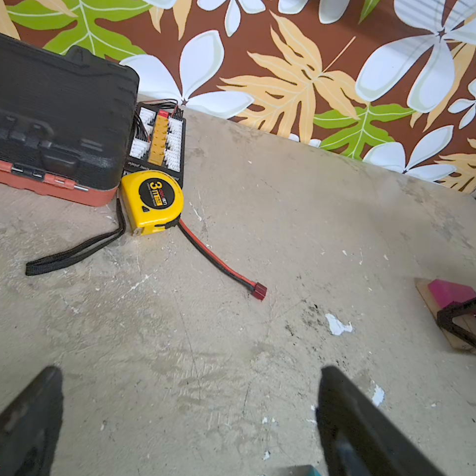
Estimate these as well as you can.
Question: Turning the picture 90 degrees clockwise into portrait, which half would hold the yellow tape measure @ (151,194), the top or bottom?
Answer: top

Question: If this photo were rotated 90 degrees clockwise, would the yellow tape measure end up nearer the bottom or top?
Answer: top

